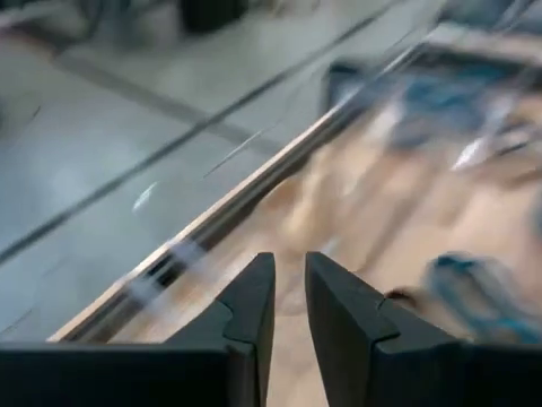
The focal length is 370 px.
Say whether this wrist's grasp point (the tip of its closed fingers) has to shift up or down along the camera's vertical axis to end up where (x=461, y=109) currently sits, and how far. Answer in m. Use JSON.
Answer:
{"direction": "up", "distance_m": 0.146}

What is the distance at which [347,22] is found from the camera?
128.56 inches

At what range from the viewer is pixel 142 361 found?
3.4 cm

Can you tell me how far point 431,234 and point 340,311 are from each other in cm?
32.7

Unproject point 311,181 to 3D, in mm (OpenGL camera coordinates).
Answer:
(43, 24, -399)

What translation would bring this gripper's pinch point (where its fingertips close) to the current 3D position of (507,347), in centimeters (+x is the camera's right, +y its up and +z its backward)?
(1.6, 0.6, 7.4)

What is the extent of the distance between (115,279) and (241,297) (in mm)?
1506

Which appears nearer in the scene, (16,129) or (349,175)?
(349,175)

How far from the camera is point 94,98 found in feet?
8.357

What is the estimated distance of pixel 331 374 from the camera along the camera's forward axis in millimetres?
81

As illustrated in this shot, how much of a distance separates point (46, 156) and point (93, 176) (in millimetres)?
420

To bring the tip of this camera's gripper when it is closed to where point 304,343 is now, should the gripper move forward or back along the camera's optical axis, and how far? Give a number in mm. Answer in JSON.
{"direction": "forward", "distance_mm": 183}

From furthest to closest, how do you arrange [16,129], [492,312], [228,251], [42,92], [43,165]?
1. [42,92]
2. [16,129]
3. [43,165]
4. [228,251]
5. [492,312]

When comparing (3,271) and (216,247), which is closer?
(216,247)

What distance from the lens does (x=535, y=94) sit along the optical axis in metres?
0.536

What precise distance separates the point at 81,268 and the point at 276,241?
54.54 inches

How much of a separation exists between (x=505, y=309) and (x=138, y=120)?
7.618 feet

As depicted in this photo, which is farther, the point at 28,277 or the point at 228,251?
the point at 28,277

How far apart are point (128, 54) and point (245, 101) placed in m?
1.407

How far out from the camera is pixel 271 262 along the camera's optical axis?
97 mm

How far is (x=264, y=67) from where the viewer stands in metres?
2.730

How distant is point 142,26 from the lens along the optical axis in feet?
11.105

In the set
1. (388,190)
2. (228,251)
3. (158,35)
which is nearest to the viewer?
(228,251)

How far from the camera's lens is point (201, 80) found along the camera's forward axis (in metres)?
2.628

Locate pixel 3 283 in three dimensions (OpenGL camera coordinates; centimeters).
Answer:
(-109.3, -32.6, -144.5)

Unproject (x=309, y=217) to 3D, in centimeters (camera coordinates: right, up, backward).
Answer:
(3.8, -1.4, -36.5)

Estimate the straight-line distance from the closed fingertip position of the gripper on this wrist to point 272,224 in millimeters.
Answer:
258
